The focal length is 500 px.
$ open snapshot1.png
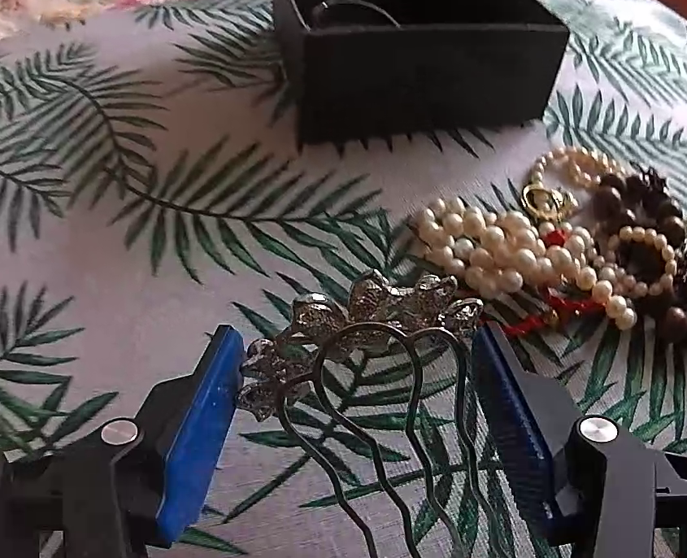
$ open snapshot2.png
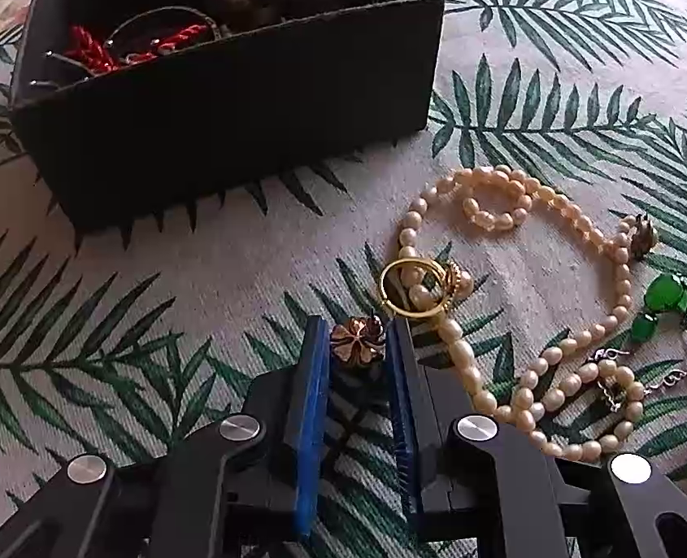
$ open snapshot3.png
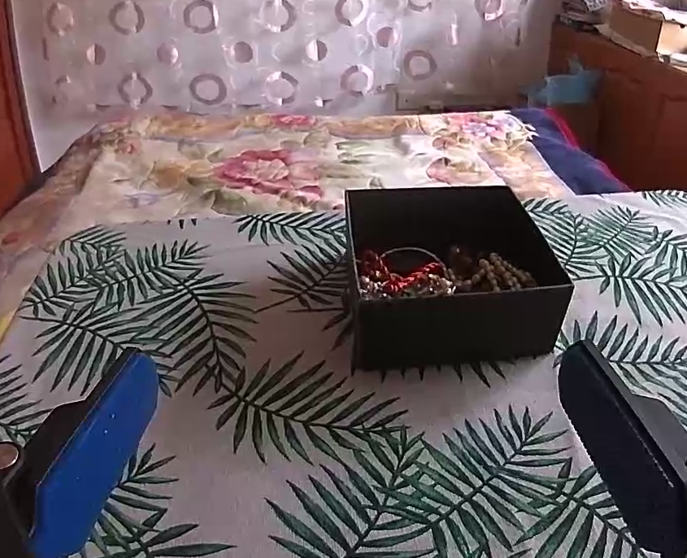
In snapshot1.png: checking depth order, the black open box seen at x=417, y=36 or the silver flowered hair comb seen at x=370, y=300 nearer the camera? The silver flowered hair comb.
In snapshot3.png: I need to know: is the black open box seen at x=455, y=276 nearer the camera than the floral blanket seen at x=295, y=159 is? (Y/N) Y.
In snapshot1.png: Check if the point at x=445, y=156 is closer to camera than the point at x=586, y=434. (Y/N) N.
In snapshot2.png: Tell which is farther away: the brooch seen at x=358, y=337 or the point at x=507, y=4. The point at x=507, y=4.
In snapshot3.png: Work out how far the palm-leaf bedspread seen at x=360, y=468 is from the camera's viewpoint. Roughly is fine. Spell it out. Twenty-five centimetres.
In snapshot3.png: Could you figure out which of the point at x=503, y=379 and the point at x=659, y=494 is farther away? The point at x=503, y=379.
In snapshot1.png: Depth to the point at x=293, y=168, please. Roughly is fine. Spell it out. Twenty-one centimetres.
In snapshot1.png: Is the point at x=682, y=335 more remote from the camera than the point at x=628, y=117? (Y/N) N.
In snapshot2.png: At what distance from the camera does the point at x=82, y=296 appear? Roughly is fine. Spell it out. Fourteen centimetres.
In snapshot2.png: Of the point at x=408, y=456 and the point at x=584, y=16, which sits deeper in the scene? The point at x=584, y=16.
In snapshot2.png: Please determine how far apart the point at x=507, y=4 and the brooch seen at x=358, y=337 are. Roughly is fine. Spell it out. Twenty centimetres.
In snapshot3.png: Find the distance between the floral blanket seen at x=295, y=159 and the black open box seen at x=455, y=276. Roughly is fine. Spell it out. Ninety-seven centimetres.
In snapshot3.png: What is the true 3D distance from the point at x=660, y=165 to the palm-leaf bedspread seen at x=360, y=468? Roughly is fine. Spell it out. One hundred seventy-two centimetres.
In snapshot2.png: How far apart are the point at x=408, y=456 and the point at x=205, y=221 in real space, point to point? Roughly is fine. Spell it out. Ten centimetres.
